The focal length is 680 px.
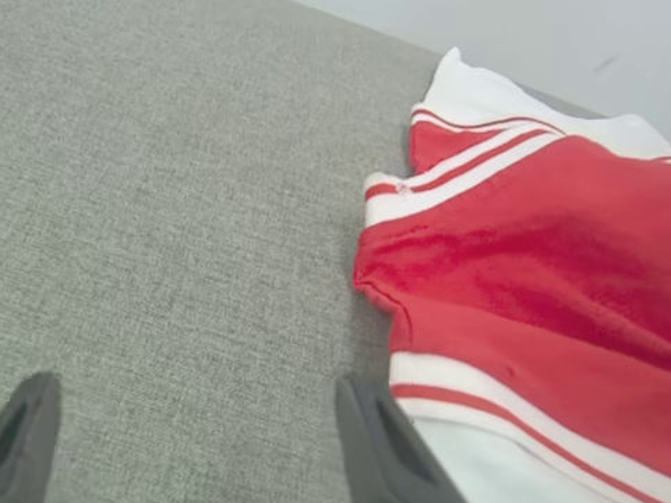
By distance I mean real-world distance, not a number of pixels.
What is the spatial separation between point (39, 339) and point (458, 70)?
300mm

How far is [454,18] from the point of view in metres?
0.633

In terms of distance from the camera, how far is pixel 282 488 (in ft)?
0.529

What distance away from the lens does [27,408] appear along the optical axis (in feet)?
0.298

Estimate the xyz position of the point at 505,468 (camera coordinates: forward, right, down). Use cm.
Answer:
(16.9, 4.1, 5.3)

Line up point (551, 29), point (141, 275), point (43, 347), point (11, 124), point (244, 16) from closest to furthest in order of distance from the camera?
point (43, 347) < point (141, 275) < point (11, 124) < point (244, 16) < point (551, 29)

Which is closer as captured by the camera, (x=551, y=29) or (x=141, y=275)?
(x=141, y=275)

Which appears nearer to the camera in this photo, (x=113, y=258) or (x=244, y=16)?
(x=113, y=258)

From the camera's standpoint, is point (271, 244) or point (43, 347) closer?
point (43, 347)

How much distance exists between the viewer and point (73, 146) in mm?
219

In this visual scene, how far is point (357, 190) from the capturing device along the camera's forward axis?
0.851 feet

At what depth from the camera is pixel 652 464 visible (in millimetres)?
195

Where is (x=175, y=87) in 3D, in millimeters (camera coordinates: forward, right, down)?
(271, -63, -64)

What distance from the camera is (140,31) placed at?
30.1cm

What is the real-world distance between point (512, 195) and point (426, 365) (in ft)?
0.247

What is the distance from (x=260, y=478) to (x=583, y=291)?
0.119 meters

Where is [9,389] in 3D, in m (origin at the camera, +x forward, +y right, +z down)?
(0.150, -0.079, 0.032)

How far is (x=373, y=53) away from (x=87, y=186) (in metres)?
0.223

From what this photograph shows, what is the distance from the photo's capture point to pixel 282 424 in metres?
0.173

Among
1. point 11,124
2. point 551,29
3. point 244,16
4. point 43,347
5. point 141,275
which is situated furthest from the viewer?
point 551,29

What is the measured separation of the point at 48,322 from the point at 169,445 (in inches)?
1.85

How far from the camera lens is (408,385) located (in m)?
0.171

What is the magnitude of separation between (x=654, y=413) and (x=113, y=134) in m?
0.189
